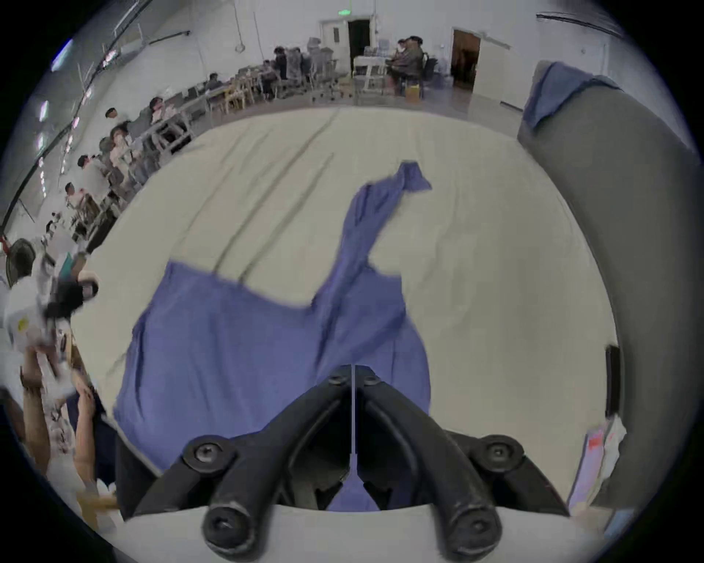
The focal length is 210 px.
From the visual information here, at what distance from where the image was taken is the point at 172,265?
1.211 feet

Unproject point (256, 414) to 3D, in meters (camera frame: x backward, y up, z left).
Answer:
(-0.222, -0.176, 0.126)

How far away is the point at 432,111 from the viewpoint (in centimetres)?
222.2

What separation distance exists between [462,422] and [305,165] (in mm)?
641

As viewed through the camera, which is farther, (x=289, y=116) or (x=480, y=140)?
(x=289, y=116)

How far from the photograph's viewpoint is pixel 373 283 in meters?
0.317

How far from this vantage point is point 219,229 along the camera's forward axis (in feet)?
1.335

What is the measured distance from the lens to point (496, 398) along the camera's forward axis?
0.216 metres

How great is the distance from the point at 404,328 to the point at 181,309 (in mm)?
402

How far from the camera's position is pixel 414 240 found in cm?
35.5

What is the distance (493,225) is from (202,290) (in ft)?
1.965

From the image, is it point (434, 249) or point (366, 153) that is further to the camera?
point (366, 153)

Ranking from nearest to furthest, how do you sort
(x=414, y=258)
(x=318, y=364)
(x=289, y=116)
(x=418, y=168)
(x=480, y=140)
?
1. (x=318, y=364)
2. (x=414, y=258)
3. (x=418, y=168)
4. (x=480, y=140)
5. (x=289, y=116)

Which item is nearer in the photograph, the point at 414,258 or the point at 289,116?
the point at 414,258

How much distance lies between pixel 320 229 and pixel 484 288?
1.019 feet

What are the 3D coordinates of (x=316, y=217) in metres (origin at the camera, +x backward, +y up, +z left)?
(-0.396, 0.127, 0.069)

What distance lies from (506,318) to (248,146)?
94.1 cm

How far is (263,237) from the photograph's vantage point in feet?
1.249

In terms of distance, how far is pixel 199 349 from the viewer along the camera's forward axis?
0.275 m

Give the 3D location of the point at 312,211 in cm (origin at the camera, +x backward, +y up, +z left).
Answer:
(-40.6, 14.4, 8.0)

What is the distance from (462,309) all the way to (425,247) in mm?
126

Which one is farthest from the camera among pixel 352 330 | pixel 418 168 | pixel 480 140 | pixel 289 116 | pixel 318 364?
pixel 289 116

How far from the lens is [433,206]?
0.399 meters
